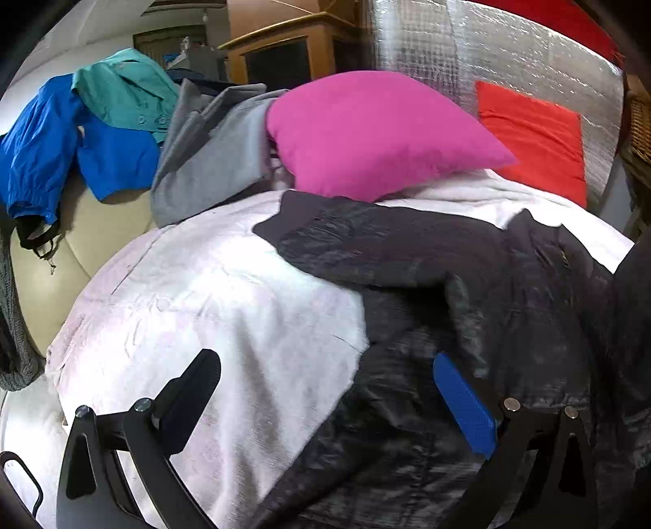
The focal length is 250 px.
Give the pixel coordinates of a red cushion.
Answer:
(537, 138)

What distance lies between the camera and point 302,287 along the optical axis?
0.850 feet

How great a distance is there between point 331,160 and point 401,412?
31.9 centimetres

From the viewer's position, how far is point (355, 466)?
0.391 feet

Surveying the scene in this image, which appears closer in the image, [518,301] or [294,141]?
[518,301]

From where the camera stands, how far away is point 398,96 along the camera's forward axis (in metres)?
0.334

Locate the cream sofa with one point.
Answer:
(90, 236)

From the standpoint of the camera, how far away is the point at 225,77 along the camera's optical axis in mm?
669

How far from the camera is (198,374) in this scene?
3.41 inches

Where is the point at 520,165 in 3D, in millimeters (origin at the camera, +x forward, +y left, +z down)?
(457, -516, -299)

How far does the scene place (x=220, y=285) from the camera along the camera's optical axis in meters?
0.275

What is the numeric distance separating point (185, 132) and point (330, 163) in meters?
0.330

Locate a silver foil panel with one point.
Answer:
[488,49]

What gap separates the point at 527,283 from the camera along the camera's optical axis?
203 millimetres

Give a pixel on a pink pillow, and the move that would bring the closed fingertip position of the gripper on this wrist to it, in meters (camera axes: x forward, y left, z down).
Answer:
(374, 134), offset (0.180, -0.071, -0.241)

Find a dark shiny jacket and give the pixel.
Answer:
[468,285]

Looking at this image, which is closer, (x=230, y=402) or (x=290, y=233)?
(x=230, y=402)

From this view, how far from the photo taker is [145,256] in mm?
361

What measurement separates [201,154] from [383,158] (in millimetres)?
376

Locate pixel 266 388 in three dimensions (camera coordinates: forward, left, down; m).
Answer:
(0.181, 0.046, 0.087)

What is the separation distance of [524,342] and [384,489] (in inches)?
6.65

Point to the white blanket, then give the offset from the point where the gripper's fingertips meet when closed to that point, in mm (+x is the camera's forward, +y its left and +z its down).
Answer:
(212, 293), offset (137, 130, -18)

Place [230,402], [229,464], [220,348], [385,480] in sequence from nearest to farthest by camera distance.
[385,480] < [229,464] < [230,402] < [220,348]
